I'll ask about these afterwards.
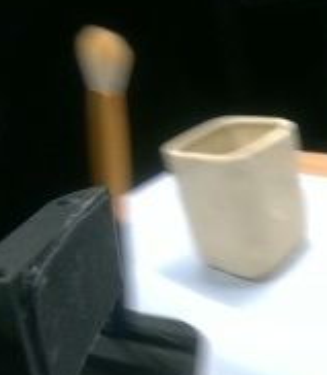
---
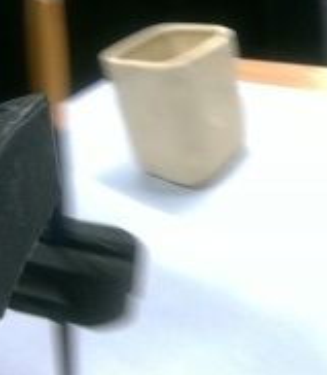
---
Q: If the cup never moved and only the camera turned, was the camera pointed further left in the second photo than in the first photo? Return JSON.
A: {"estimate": "no"}
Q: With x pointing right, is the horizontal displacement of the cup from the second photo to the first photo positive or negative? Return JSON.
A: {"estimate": "positive"}
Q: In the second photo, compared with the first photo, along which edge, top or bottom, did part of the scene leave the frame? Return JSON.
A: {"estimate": "top"}
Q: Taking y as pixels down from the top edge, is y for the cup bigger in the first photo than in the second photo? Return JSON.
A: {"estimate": "yes"}
